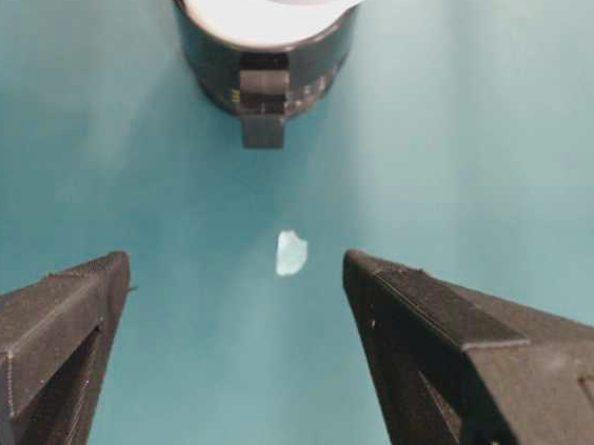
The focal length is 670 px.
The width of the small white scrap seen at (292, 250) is 0.012 m.
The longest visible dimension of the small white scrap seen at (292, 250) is 0.018 m.
